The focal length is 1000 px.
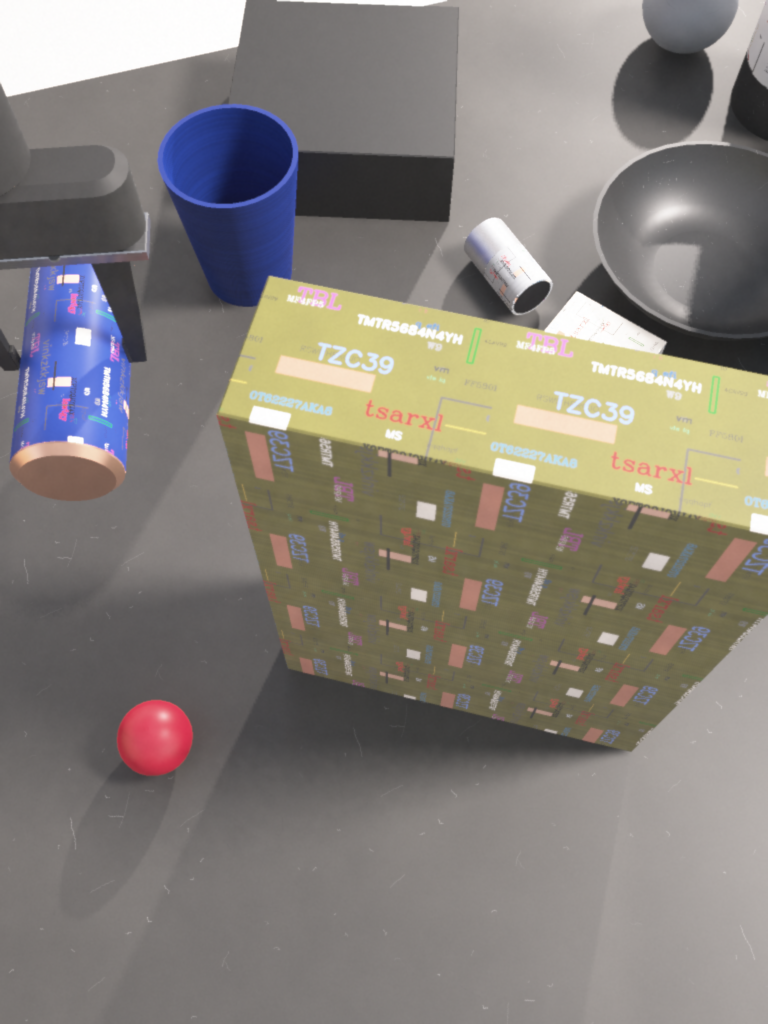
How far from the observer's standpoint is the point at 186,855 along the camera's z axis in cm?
53.4

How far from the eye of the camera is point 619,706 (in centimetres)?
49.3

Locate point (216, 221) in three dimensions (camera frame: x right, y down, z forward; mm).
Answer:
(-101, -175, 602)

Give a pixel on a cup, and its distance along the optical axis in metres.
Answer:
(232, 173), 0.666 metres

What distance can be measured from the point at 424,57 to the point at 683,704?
0.477 meters

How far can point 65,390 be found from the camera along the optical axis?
469 millimetres

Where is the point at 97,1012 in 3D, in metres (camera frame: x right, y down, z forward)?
(-0.143, 0.250, 0.501)

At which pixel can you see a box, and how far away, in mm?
[358,102], 693 mm

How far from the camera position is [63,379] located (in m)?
0.472

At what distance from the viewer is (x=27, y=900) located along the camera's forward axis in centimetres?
52.4

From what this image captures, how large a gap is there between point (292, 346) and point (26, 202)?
0.136 m

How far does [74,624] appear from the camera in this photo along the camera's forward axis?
591mm

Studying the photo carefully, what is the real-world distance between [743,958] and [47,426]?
0.435 m

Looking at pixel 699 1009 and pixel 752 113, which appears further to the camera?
pixel 752 113

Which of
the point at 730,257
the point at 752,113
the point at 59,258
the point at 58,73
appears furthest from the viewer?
the point at 58,73

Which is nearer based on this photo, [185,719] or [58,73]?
[185,719]

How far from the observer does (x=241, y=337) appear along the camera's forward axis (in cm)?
68.2

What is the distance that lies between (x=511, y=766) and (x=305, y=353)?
307 millimetres

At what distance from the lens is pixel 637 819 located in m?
0.542
